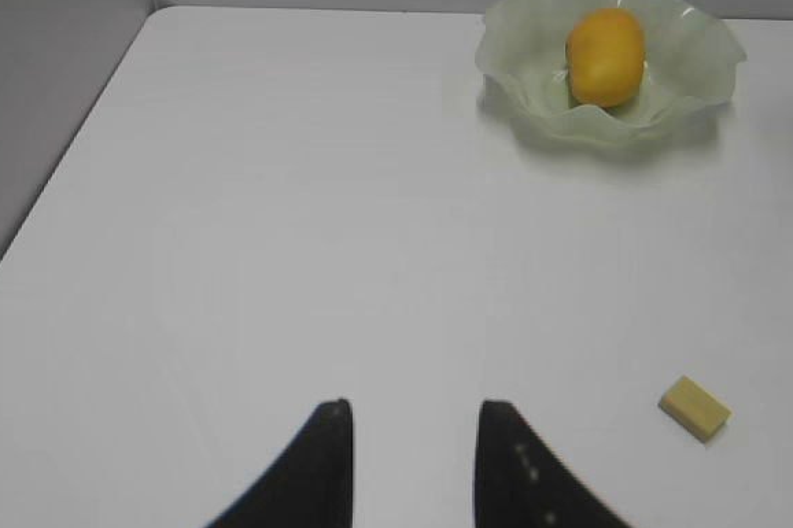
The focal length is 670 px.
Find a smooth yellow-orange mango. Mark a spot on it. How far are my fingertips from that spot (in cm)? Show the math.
Where the fingertips would meet: pixel (413, 468), depth: about 12.0 cm
Smooth yellow-orange mango: pixel (607, 43), depth: about 55.3 cm
Ahead = object depth - fingertip depth = 55.3 - 12.0 = 43.3 cm
Right of the fingertips: about 16.7 cm
Down from the fingertips: about -22.0 cm
Distance = sqrt(ahead^2 + right^2 + down^2) = sqrt(43.3^2 + 16.7^2 + (-22.0)^2) = 51.4 cm
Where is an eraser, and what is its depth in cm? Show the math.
Pixel: (689, 403)
Opposite edges: (681, 425), (707, 393)
Span in the image = sqrt((707 - 681)^2 + (425 - 393)^2) = 41 px
Physical span: about 2.4 cm
Distance = focal length * physical span / span in the image = 670 * 2.4 / 41 = 39.2 cm
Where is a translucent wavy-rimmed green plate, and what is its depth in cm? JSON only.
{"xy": [694, 54], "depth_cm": 57.4}
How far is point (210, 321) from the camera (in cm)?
43.6
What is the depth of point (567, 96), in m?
0.589
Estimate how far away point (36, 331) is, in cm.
43.3
